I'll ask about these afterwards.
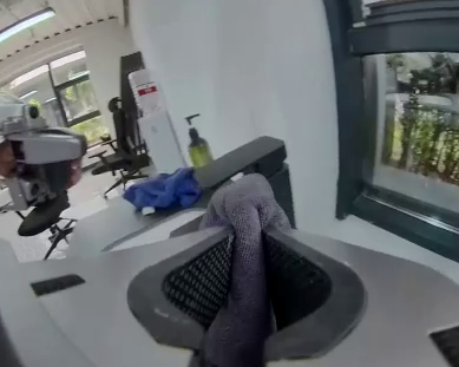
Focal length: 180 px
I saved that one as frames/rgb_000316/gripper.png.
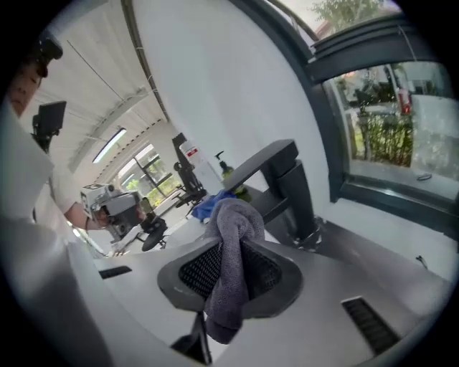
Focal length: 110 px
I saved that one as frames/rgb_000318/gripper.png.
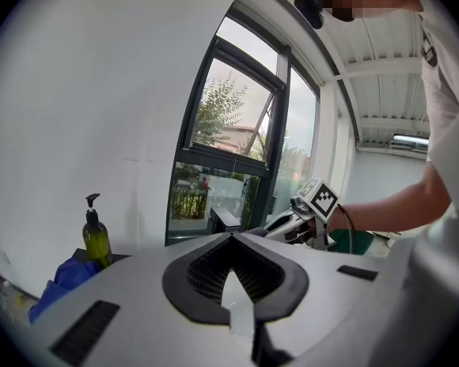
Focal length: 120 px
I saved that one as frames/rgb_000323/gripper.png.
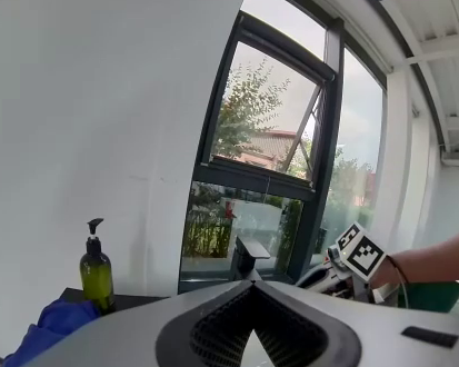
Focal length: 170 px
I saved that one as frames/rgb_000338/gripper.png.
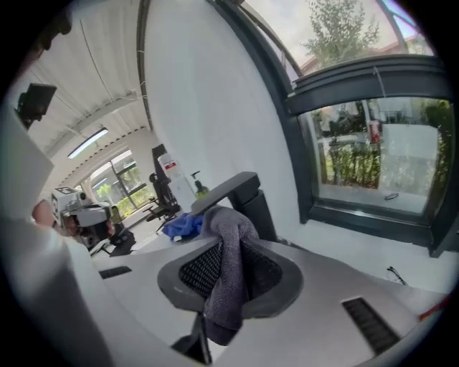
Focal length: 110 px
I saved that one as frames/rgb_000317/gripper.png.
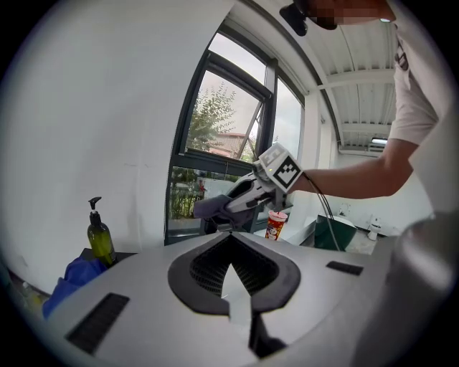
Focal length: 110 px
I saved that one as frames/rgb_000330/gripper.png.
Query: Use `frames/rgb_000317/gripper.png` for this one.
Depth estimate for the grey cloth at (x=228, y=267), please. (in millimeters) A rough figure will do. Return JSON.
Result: {"value_mm": 91}
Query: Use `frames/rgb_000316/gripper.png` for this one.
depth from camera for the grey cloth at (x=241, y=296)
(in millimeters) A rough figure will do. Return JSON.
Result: {"value_mm": 112}
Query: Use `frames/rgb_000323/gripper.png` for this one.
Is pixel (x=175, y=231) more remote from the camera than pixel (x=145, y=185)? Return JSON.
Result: {"value": true}
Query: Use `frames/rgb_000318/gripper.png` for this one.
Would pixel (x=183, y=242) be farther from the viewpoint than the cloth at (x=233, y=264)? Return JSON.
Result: {"value": true}
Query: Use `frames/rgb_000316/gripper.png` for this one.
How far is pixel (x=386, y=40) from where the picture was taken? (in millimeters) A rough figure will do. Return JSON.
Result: {"value_mm": 234}
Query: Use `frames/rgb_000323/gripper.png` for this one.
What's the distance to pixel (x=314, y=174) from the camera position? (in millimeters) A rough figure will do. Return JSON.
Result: {"value_mm": 1331}
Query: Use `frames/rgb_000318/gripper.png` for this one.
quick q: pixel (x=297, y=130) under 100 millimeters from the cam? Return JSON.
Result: {"value": false}
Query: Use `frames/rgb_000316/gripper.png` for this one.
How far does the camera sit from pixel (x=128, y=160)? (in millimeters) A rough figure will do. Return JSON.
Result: {"value_mm": 2104}
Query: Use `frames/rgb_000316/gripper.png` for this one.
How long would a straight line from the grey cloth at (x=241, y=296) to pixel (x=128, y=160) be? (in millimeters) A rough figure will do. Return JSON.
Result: {"value_mm": 2387}
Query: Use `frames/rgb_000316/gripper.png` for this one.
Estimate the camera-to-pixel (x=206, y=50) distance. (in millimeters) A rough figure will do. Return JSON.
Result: {"value_mm": 477}
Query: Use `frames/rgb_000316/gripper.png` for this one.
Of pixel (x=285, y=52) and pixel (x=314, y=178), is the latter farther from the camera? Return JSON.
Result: {"value": true}
